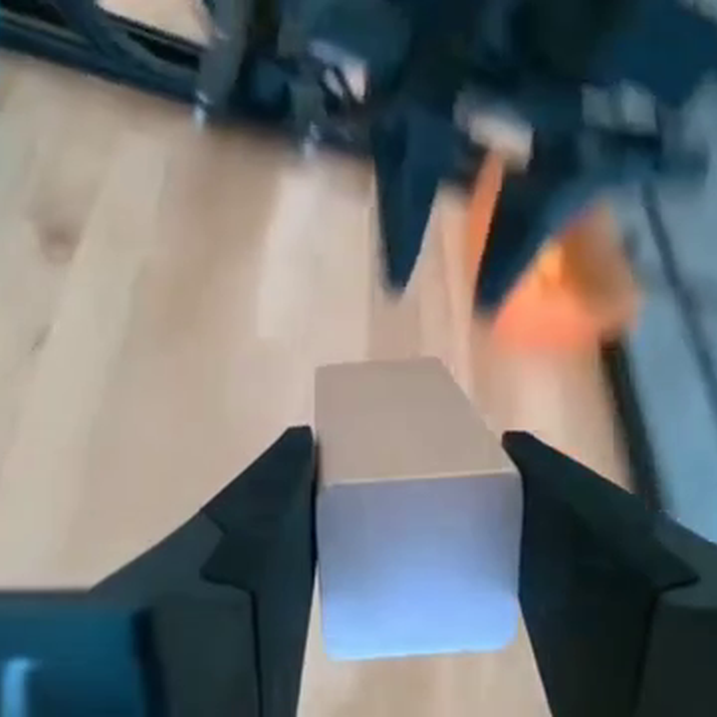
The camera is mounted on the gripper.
From the end effector fingertips to the pale wood block at pixel column 407, row 498 it is 0.7 inches.
